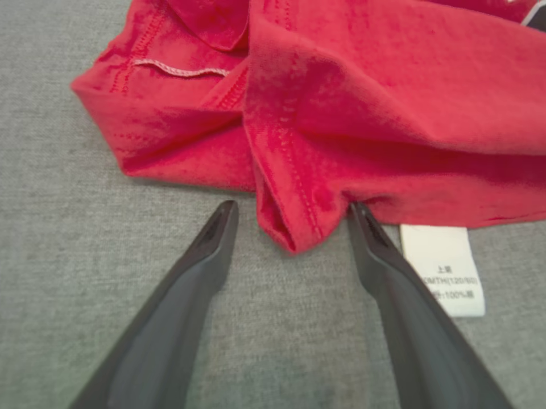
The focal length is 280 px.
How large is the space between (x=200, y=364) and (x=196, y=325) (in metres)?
0.013

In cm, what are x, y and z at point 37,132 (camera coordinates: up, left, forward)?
(2.7, 8.9, 10.4)

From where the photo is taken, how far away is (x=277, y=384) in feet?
0.246

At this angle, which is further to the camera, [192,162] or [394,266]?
[192,162]

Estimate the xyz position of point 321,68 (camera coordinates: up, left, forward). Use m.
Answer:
(0.039, -0.014, 0.078)

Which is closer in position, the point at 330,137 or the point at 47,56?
the point at 330,137

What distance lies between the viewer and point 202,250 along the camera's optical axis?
0.080 metres

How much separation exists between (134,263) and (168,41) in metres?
0.108

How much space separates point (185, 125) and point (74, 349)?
0.071 m

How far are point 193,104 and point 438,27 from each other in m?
0.108

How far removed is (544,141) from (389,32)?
71 millimetres

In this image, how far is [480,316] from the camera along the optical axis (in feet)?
0.298

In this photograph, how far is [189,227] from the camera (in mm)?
93

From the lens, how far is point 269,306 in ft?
0.275

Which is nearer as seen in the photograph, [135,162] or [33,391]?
[33,391]

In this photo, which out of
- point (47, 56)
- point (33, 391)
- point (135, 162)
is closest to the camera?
point (33, 391)

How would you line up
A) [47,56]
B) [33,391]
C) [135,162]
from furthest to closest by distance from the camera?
[47,56], [135,162], [33,391]

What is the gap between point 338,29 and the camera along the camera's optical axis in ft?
0.366

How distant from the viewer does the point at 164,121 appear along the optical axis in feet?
0.299

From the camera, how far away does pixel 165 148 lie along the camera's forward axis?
0.096 metres

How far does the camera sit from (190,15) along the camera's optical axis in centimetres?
13.4

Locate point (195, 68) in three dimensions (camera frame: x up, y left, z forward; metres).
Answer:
(0.064, 0.036, 0.129)

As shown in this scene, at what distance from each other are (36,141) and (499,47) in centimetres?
18.3
